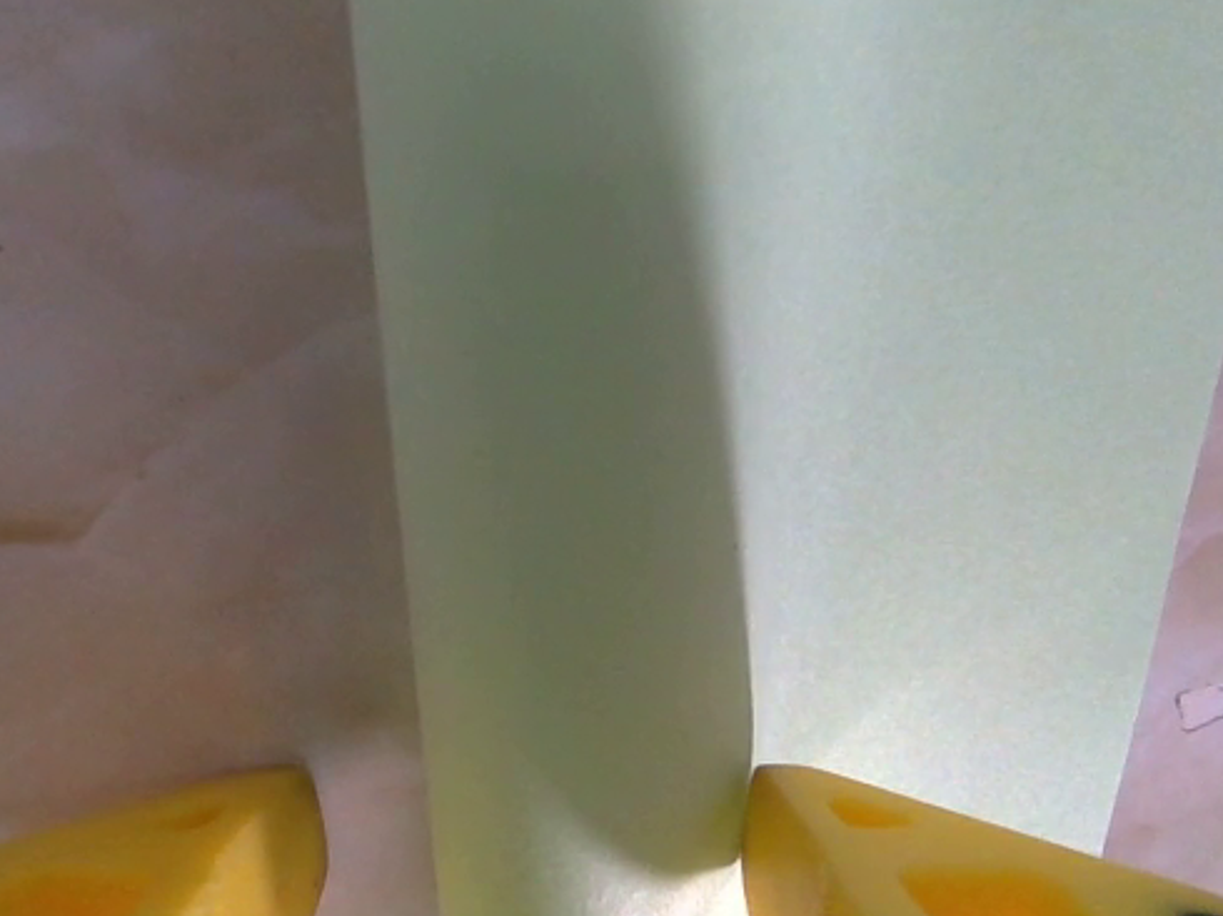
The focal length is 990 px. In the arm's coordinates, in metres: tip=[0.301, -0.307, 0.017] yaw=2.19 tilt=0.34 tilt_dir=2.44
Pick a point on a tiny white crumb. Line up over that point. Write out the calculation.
Tiny white crumb: pixel (1209, 705)
Where the gripper would land: (519, 797)
Offset right in the image ≈ 0.094 m
Offset up in the image ≈ -0.009 m (measured parallel to the ground, though from here the point appears above the landing spot)
Image right, in the arm's axes = (cos(yaw), sin(yaw)) = (cos(2.19), sin(2.19)) = (-0.580, 0.814)
Image up, in the arm's axes = (-sin(yaw), cos(yaw)) = (-0.814, -0.580)
Move = offset right × image right + offset up × image up = 0.094 × (-0.580, 0.814) + (-0.009) × (-0.814, -0.580) = (-0.047, 0.082) m
Target = tip + move = (0.301, -0.307) + (-0.047, 0.082) = (0.254, -0.225) m
Distance to move = √((-0.047)² + 0.082²) = 0.095 m
Already lined up (within 0.02 m)? 0.095 ≥ 0.02, so no
